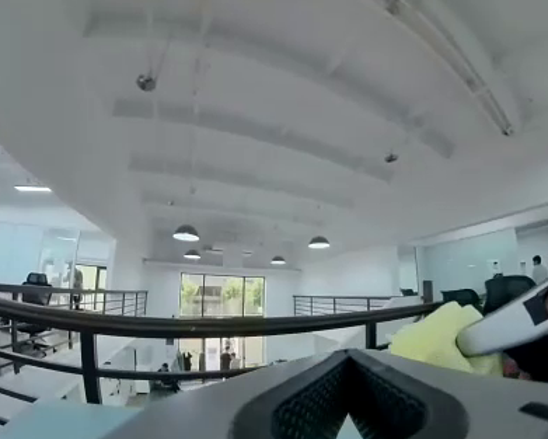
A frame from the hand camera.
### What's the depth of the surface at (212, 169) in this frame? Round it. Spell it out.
Sixteen feet.

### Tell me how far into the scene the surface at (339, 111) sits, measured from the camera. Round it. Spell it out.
Eleven feet.

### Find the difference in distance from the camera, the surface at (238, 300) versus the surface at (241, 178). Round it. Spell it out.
Five feet.

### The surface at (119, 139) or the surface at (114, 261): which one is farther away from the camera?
The surface at (114, 261).

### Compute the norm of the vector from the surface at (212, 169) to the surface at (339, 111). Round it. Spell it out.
Ten feet.

